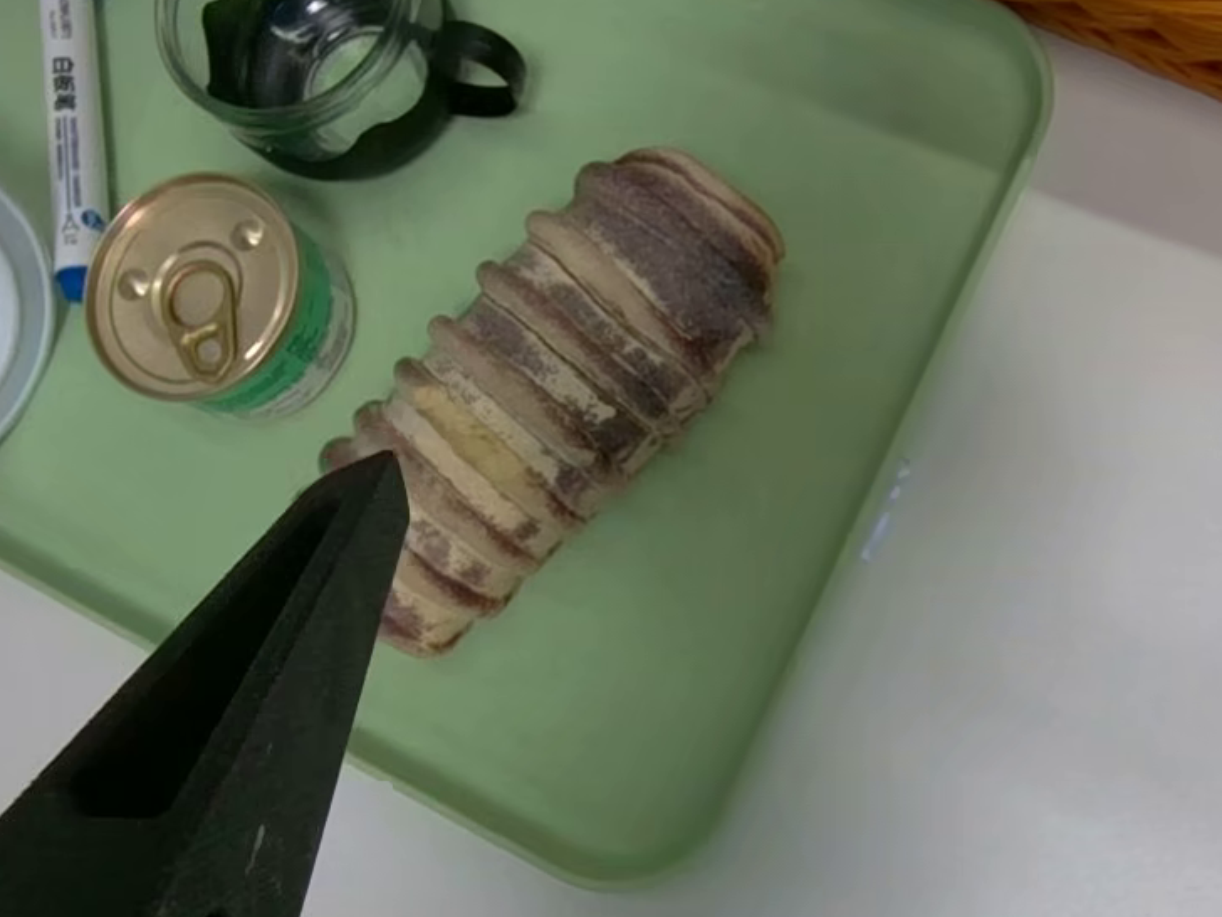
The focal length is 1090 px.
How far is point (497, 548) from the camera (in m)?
0.278
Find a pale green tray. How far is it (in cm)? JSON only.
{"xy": [719, 41], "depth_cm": 32.7}
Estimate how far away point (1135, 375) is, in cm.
29.5
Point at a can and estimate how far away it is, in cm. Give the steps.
Location: (219, 301)
Edge pixels: (91, 263), (353, 327)
Apparent span = sqrt((353 - 91)^2 + (327 - 263)^2) = 270 px
Actual span: about 7.4 cm
Depth = focal length * actual span / apparent span = 1090 * 7.4 / 270 = 29.9 cm
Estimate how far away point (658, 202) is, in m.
0.280
